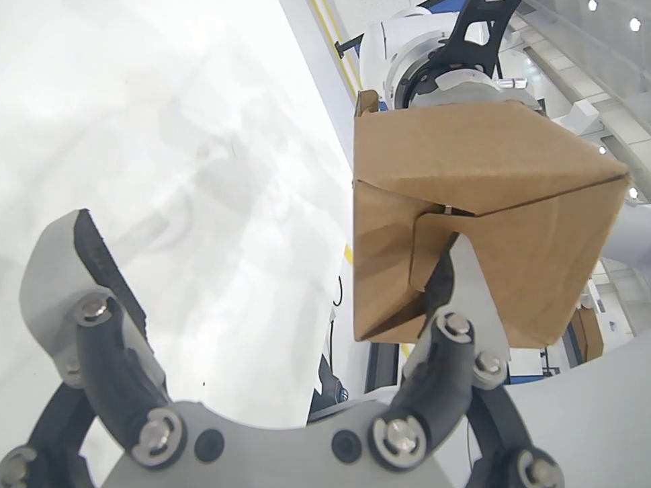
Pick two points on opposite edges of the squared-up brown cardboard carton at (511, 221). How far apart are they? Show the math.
Actual size ≈ 8.2 cm
Edges: (354, 215), (612, 225)
Size in the image = √((612 − 354)² + (225 − 215)²) = 258 px
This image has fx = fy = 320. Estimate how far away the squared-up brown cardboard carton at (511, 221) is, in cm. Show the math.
Distance from the camera = focal length × actual size ÷ size in the image = 320 × 8.2 ÷ 258 = 10.2 cm
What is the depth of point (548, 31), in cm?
514.0
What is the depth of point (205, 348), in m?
0.284
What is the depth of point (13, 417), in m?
0.160
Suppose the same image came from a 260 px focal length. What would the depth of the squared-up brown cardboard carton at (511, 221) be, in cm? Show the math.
Distance from the camera = focal length × actual size ÷ size in the image = 260 × 8.2 ÷ 258 = 8.3 cm
